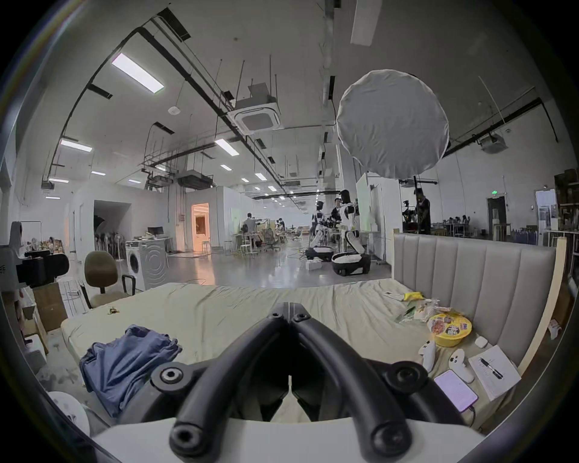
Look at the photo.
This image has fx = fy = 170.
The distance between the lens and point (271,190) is 791 cm.
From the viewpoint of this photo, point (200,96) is 381 cm away.
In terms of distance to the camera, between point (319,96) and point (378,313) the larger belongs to point (319,96).
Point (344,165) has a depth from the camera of 597 cm.
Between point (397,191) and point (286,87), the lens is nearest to point (397,191).
